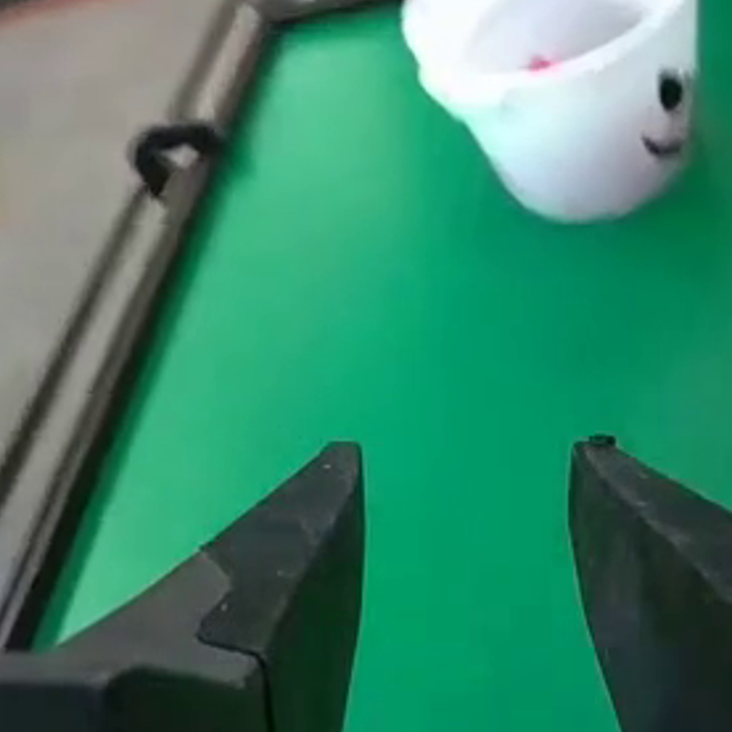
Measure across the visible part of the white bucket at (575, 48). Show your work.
Actual span ~ 13.9 cm
Endpoints: (405, 31), (694, 60)
Span in the image = sqrt((694 - 405)**2 + (60 - 31)**2) = 290 px
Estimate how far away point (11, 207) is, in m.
2.404
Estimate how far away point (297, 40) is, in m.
0.677
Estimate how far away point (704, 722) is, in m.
0.070
